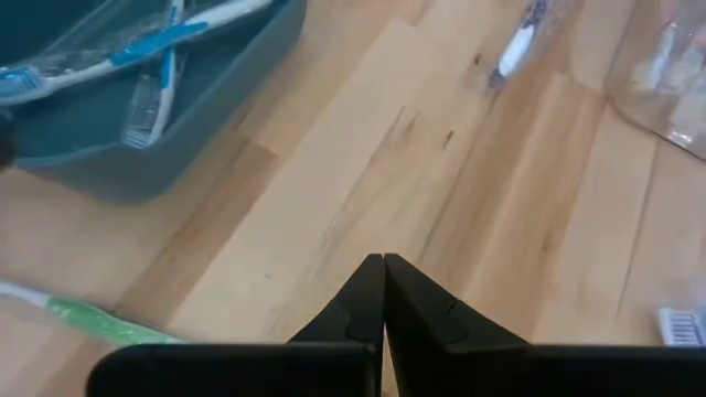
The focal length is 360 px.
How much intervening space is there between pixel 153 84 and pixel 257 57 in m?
0.068

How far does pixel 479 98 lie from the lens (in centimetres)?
25.5

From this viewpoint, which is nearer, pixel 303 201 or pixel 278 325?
pixel 278 325

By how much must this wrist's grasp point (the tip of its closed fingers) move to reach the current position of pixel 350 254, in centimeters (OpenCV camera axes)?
(-1.3, 1.1, 9.4)

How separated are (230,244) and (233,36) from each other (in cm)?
14.0

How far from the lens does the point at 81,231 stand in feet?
0.620

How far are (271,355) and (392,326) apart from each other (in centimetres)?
6.0

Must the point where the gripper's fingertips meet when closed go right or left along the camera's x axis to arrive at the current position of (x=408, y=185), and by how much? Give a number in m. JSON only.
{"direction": "right", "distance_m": 0.023}

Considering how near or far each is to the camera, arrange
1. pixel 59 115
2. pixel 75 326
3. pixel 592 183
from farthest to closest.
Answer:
pixel 592 183 > pixel 59 115 > pixel 75 326

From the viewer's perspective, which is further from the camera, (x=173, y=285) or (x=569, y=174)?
(x=569, y=174)

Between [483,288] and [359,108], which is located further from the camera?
[359,108]

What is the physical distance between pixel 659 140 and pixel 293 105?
0.268 metres

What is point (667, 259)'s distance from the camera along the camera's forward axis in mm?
228

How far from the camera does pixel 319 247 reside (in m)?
0.203

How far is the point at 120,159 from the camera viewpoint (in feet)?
0.521

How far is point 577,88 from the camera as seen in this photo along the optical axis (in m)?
0.270

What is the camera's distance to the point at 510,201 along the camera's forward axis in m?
0.229

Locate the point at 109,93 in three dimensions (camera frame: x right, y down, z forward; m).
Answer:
(-0.149, -0.066, 0.215)

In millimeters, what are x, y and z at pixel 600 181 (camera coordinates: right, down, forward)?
(168, -14, 243)

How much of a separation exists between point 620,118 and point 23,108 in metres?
0.394

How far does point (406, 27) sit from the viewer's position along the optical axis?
0.889 ft

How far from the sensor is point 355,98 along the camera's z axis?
0.793ft

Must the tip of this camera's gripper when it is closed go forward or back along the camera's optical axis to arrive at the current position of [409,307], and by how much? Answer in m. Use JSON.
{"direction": "back", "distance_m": 0.035}

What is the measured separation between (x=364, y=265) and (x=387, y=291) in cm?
1.3

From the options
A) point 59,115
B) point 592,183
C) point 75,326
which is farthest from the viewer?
point 592,183

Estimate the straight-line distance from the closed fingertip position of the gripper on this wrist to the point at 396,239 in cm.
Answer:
10.2

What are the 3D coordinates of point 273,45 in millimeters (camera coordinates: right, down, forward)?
(-51, -97, 220)
